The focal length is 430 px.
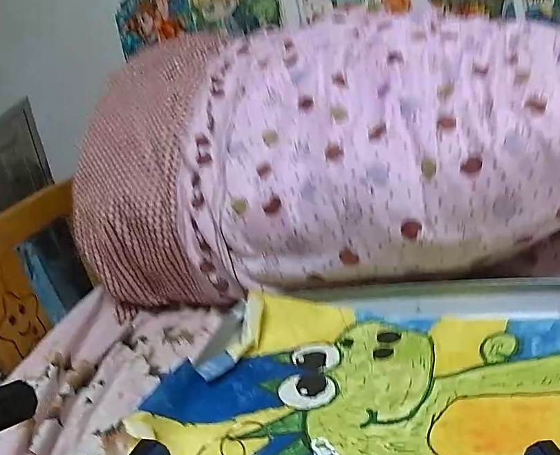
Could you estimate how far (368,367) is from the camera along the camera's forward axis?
353 millimetres

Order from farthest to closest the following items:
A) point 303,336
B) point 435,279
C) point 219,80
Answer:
point 219,80
point 303,336
point 435,279

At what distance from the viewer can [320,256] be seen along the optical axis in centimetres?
41.0

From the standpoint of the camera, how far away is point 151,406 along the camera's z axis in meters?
0.320

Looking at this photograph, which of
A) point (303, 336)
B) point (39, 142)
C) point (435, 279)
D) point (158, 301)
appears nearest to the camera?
point (435, 279)

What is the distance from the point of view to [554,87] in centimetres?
29.2

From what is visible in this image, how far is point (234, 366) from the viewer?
1.341ft

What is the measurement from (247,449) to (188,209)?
27.0cm

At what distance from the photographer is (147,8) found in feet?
3.606

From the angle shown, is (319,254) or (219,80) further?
(219,80)

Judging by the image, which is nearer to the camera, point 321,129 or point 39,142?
point 321,129

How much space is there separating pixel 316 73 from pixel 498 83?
0.653 feet

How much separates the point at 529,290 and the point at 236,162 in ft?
1.061

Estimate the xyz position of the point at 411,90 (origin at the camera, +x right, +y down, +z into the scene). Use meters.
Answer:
(0.119, -0.137, 0.384)

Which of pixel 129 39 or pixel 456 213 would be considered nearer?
pixel 456 213

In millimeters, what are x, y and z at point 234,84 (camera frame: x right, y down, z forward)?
(-61, -180, 509)

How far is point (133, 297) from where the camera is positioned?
55.0 centimetres

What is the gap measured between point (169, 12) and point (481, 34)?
37.61 inches

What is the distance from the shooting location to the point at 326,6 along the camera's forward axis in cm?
98.7

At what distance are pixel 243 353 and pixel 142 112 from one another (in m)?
0.353

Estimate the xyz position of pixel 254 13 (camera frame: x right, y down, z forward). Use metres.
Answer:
(-0.086, -0.578, 1.039)

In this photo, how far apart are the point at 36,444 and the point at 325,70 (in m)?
0.495

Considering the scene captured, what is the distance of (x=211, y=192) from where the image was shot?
0.452 metres
